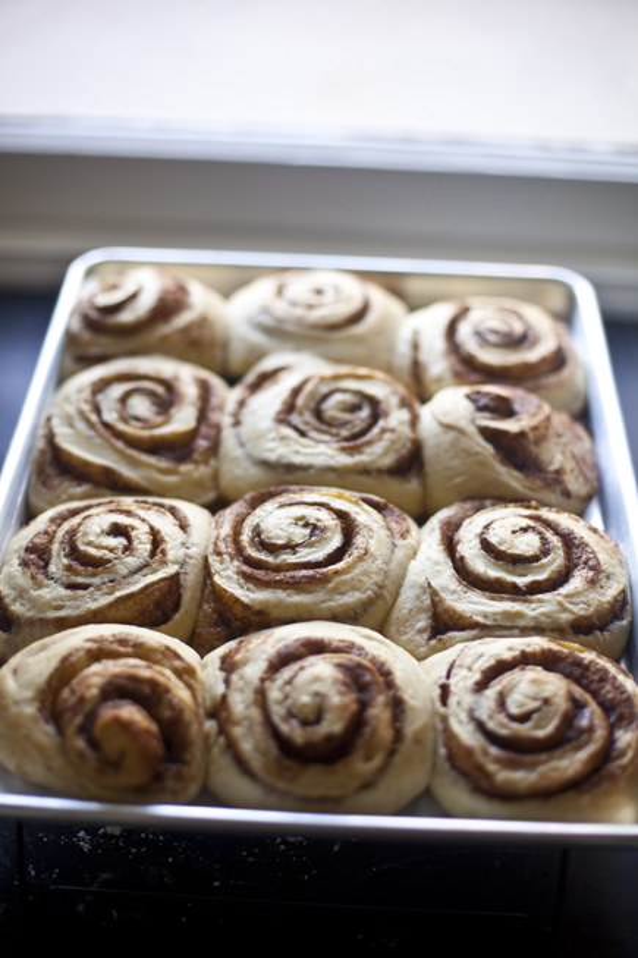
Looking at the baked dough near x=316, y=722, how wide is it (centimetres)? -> 8.0
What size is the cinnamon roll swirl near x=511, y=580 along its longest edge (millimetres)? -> 87
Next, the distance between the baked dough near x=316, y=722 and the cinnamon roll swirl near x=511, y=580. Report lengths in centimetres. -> 10.4
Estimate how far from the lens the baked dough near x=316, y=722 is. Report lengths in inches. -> 19.1
